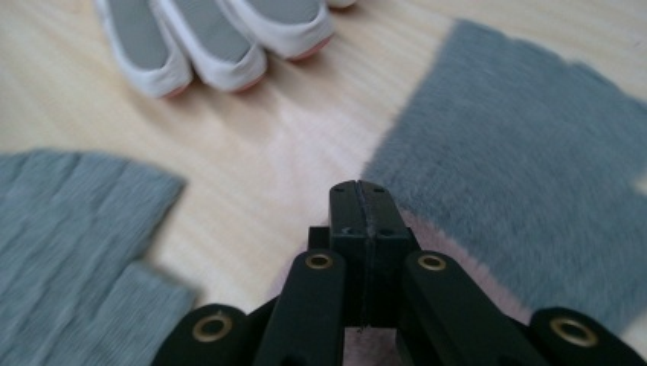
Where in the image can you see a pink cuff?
(460, 258)

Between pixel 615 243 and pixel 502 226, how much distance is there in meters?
0.037

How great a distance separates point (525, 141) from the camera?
0.134 m

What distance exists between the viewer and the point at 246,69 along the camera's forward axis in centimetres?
13.2

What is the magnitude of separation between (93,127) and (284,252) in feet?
0.369

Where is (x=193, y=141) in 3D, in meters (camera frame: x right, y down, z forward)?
(-0.058, -0.019, 0.148)

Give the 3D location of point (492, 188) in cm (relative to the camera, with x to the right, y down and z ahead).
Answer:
(6.5, 0.2, 12.7)

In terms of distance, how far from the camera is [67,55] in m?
0.177

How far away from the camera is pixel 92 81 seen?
168mm

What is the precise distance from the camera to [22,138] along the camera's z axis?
0.518 feet

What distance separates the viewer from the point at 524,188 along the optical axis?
12.6 centimetres

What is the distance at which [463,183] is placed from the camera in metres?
0.129

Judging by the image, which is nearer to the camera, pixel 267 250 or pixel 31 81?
pixel 267 250

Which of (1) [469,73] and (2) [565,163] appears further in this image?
(1) [469,73]

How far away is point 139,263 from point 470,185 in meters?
0.132

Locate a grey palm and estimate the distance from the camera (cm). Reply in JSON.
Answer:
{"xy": [222, 31], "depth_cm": 13.7}

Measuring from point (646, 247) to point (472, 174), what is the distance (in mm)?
61

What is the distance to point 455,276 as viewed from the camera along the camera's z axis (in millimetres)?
64

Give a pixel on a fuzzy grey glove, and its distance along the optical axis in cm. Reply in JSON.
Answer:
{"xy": [525, 174], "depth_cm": 12.8}

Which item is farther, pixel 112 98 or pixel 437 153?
pixel 112 98
